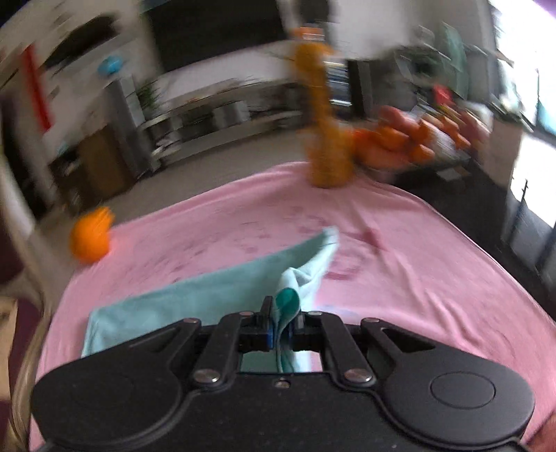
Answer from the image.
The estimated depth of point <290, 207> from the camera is forty-three centimetres.
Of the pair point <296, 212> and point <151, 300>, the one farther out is point <296, 212>.
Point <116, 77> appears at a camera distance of one hundred fifty-four centimetres.
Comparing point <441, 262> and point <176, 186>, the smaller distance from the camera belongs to point <441, 262>.
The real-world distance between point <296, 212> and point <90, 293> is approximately thirty-nine centimetres.
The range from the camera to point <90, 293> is thirty-six centimetres.
